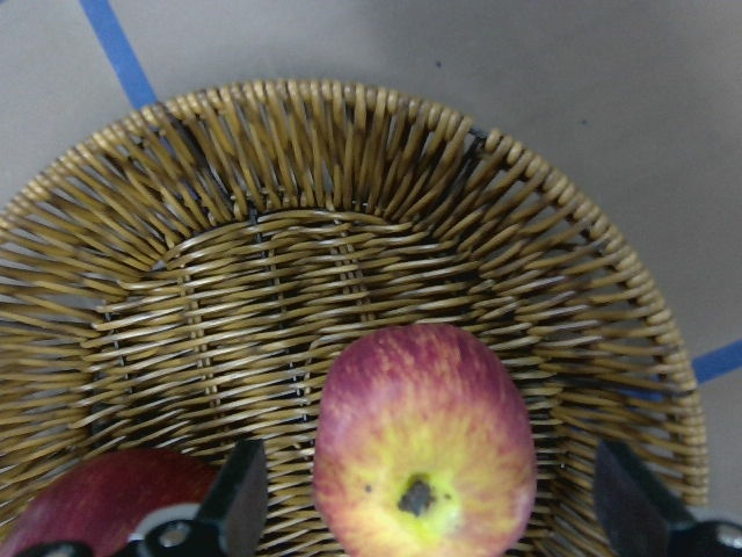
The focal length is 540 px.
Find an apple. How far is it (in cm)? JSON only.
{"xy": [426, 451], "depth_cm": 13.2}
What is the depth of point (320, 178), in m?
0.178
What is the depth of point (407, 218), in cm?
18.5
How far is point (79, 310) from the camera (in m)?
0.192
